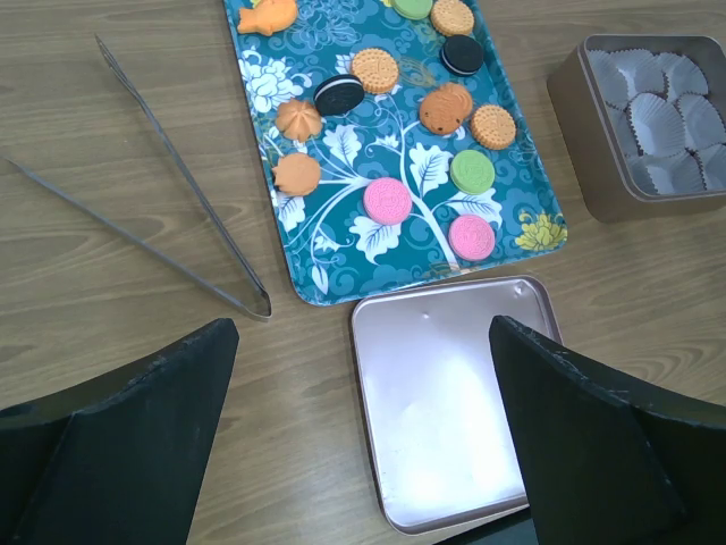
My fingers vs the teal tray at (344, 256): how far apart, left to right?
left 0.7 inches
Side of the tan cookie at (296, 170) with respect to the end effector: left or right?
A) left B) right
A
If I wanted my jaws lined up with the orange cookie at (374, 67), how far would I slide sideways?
right 0.4 inches
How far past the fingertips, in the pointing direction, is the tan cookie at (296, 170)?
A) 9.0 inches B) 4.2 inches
A
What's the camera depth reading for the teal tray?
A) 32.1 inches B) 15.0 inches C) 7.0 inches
B
